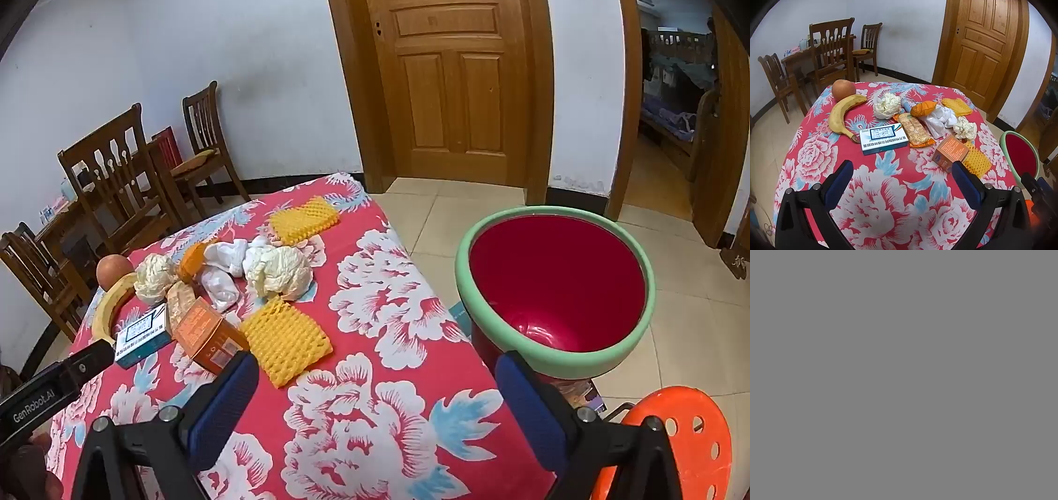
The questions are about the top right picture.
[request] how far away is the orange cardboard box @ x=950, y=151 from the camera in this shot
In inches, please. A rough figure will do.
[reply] 7in
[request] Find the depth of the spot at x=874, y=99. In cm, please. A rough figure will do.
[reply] 34cm
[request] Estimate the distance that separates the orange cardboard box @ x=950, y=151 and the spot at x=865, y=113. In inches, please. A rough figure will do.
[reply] 9in
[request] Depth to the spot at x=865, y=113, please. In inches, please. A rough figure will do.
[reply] 12in
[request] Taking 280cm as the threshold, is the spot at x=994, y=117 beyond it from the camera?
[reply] no
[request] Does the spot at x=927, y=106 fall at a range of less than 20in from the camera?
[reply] yes
